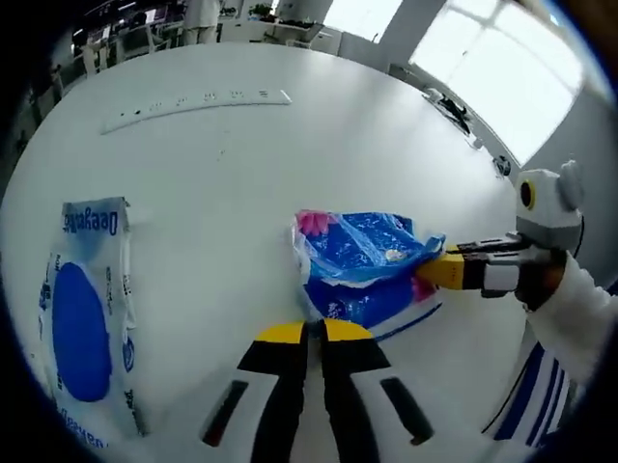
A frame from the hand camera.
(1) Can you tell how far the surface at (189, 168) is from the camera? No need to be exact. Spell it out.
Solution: Sixteen centimetres
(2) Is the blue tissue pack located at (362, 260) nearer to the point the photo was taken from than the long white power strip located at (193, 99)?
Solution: Yes
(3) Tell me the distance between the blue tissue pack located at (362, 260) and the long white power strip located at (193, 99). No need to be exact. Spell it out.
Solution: Thirty-one centimetres
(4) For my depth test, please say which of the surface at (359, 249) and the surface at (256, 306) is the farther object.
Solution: The surface at (359, 249)
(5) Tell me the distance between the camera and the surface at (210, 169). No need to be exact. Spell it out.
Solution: Sixteen centimetres
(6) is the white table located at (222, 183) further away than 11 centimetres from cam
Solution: Yes
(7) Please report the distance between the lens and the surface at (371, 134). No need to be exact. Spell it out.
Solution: Twenty-nine centimetres
